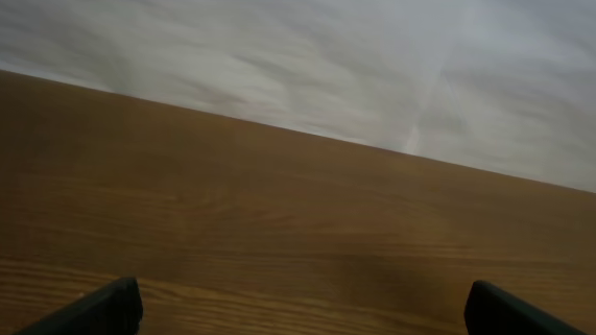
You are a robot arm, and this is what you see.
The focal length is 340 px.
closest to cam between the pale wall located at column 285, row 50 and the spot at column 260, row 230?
The spot at column 260, row 230.

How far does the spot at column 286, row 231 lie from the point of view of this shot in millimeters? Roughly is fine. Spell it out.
Three hundred eighty-four millimetres.

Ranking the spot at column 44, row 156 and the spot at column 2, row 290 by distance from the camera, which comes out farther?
The spot at column 44, row 156.

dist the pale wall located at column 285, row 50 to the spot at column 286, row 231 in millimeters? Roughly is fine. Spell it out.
Three hundred twenty-nine millimetres.

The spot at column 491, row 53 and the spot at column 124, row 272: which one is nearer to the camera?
The spot at column 124, row 272.

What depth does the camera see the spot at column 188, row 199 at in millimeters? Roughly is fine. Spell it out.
Three hundred ninety-one millimetres.

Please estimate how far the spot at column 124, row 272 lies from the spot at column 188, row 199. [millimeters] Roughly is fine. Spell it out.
One hundred twenty millimetres.

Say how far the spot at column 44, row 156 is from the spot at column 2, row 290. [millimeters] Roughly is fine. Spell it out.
Two hundred one millimetres.

